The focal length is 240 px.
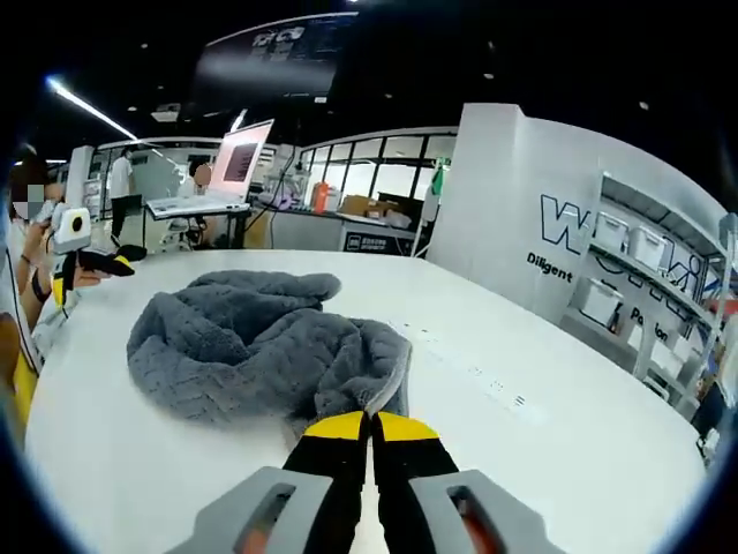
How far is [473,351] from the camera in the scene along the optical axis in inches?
15.52

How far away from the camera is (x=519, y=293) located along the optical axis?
2.184 metres

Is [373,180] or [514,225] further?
[373,180]

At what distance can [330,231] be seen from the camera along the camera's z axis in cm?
209.9

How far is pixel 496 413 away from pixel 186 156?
6759 millimetres

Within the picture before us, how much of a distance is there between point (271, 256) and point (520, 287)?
2375 millimetres

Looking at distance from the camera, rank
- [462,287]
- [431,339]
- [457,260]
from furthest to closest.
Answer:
1. [457,260]
2. [462,287]
3. [431,339]

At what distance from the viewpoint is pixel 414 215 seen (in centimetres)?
270.5

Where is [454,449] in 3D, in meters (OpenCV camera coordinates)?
(0.083, 0.152, 0.196)

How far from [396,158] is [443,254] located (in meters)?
2.302

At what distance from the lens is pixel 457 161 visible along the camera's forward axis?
2.406 metres

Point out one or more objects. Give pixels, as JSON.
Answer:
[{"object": "grey towel", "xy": [260, 352]}, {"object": "white table", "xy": [577, 462]}]

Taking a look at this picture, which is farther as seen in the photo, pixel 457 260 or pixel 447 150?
pixel 447 150

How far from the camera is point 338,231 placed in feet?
7.041

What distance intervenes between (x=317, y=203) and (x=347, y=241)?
0.508 meters

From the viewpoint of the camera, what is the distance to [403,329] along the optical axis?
417 millimetres

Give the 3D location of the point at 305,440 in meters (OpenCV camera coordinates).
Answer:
(-0.024, 0.053, 0.076)

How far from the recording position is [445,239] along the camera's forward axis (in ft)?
8.777
